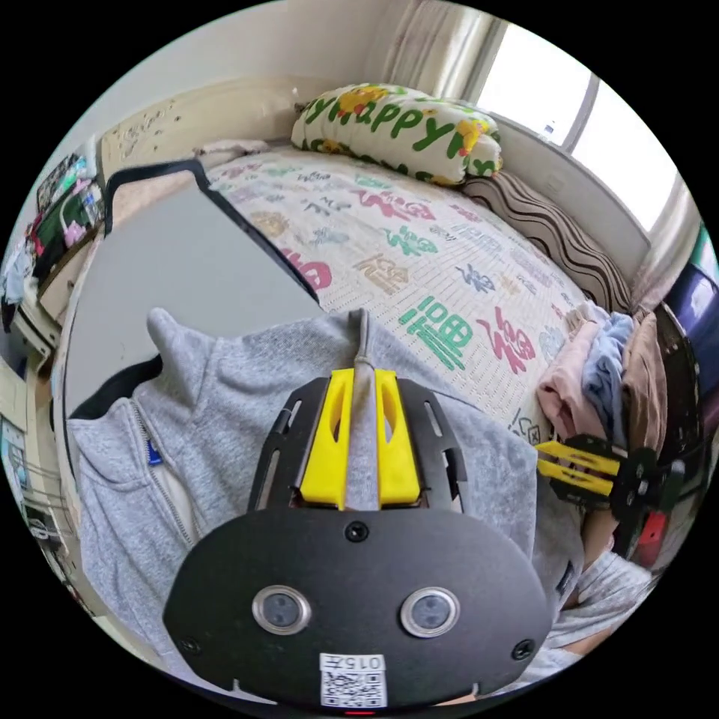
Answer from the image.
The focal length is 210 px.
The depth of the spot at x=252, y=400 is 17.1 centimeters.
The depth of the spot at x=359, y=332 is 21.8 centimeters.
The depth of the spot at x=240, y=425 is 16.1 centimeters.
The depth of the spot at x=392, y=220 is 40.1 centimeters.
The depth of the spot at x=447, y=397 is 21.5 centimeters.
The depth of the spot at x=290, y=240 is 31.3 centimeters.
